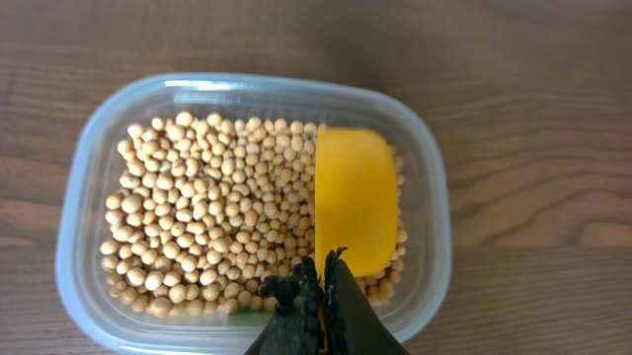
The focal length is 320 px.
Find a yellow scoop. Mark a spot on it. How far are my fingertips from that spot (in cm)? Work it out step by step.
Where the fingertips would meet: pixel (312, 293), depth ≈ 9.5 cm
Yellow scoop: pixel (356, 185), depth ≈ 11.3 cm
Ahead = object depth − fingertip depth = 11.3 − 9.5 = 1.8 cm
Right of the fingertips ≈ 1.6 cm
Down from the fingertips ≈ -3.1 cm
Total distance = √(ahead² + right² + down²) = √(1.8² + 1.6² + (-3.1)²) = 3.9 cm
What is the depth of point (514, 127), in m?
0.252
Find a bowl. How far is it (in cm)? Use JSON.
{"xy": [238, 95], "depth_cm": 15.1}
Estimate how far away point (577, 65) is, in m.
0.278
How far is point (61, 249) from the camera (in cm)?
11.8
